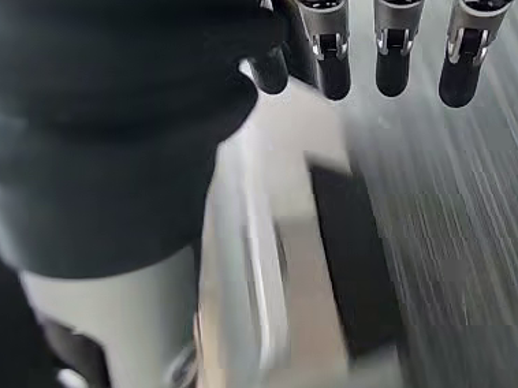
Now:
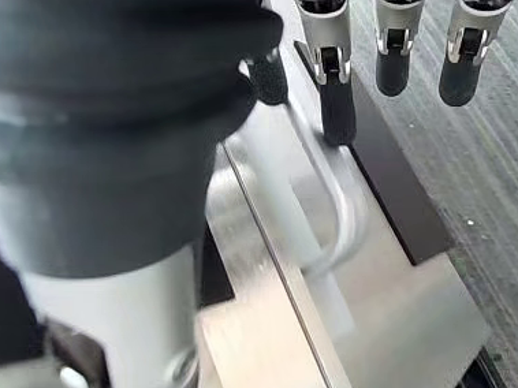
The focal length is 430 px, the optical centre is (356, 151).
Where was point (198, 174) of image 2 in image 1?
on the gripper
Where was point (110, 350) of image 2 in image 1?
on the gripper
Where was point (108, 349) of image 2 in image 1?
on the gripper
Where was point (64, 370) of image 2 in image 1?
on the gripper
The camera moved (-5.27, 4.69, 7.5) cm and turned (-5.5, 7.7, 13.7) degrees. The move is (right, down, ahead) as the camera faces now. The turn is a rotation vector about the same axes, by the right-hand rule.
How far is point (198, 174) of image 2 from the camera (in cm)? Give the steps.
Match in image 1: it moves with the camera, so can't triangulate
Depth by eye ~ 6.6 cm
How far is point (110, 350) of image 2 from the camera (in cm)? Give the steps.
Match in image 1: it moves with the camera, so can't triangulate
Depth by eye ~ 6.8 cm
